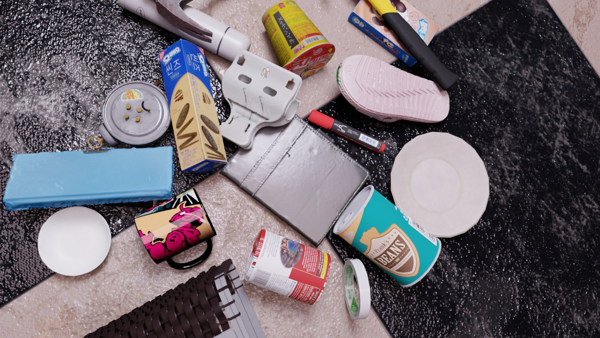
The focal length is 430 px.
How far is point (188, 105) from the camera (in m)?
0.657
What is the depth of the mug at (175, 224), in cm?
67.1
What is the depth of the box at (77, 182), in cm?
65.6
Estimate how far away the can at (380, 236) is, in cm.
71.0
